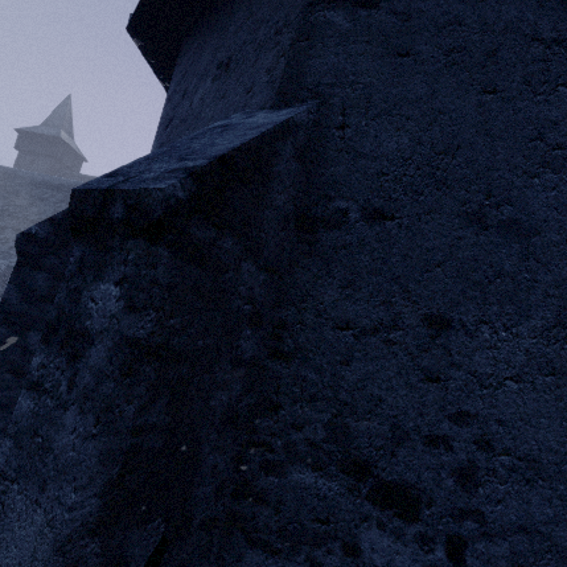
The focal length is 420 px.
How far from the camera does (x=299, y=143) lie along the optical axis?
2.55m

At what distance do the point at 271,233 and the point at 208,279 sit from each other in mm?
577

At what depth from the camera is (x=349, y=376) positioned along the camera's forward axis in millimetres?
2479

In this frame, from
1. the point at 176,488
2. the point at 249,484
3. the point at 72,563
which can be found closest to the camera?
the point at 72,563

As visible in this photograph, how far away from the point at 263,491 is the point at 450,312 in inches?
58.4

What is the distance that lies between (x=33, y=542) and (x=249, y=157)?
189cm

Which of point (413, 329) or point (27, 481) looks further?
point (413, 329)

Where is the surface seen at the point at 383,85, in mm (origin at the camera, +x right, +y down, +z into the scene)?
(630, -1260, 2731)

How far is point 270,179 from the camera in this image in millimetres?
2316

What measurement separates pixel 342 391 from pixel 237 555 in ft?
3.61

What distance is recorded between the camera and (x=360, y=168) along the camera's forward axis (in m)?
2.66

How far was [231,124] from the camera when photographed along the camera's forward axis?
8.66 feet

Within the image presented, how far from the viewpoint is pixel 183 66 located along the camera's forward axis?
533 cm

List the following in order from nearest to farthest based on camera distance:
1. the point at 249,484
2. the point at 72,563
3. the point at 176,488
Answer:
the point at 72,563
the point at 176,488
the point at 249,484

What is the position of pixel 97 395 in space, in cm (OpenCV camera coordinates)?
(-74, 44, 164)

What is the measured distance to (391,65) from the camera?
275cm

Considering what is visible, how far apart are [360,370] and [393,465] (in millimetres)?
545

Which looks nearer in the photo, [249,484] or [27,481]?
[27,481]

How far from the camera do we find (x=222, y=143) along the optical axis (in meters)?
2.18

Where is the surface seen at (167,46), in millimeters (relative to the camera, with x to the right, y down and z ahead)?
(-1683, -3396, 6004)

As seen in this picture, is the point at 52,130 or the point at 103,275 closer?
the point at 103,275

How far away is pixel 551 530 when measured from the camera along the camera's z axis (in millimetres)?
2290

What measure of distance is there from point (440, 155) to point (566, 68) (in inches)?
36.1
